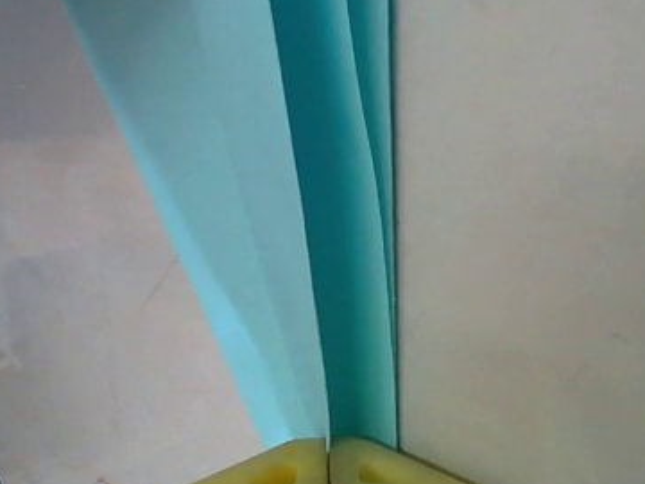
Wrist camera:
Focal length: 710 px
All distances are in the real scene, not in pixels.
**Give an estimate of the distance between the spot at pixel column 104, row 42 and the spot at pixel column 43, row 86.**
3.9cm

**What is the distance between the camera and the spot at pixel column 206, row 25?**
10.1cm

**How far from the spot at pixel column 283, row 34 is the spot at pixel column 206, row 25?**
2.0cm

